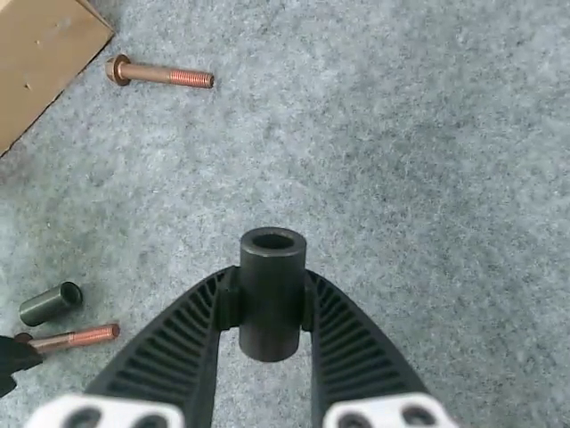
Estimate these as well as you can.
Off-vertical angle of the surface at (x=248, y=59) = 90°
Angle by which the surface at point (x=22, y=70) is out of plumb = 1°
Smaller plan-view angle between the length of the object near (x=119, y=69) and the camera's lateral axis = 9°
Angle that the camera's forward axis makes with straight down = 18°
